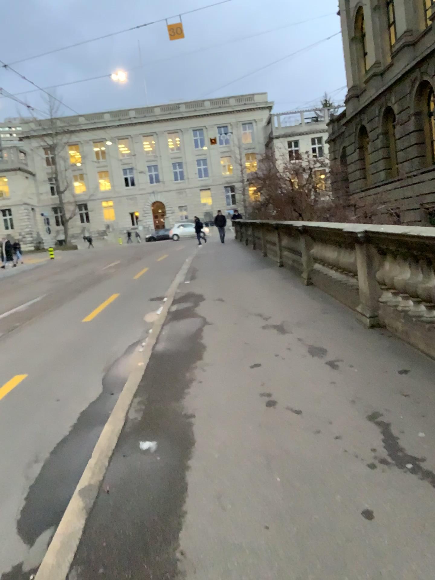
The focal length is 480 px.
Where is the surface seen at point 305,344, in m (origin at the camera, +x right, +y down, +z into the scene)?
(0.90, 0.61, 4.87)

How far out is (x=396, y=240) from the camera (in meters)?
4.65

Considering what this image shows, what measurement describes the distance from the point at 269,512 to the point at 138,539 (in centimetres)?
64

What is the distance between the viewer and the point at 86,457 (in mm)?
3338

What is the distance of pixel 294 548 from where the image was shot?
2.09 metres

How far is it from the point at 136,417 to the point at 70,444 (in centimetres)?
51

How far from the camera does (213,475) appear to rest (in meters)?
2.74

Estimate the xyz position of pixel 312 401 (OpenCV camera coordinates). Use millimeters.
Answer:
(697, 850, 3512)

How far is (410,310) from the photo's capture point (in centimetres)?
444

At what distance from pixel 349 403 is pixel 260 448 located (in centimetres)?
79

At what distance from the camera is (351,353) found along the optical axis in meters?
4.40

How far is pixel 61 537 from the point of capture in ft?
7.92

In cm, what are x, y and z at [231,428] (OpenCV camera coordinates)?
(10, 98, 329)

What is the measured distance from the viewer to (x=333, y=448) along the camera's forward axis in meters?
2.82

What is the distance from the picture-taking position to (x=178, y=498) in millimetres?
2574

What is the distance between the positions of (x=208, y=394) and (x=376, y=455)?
1.59 m
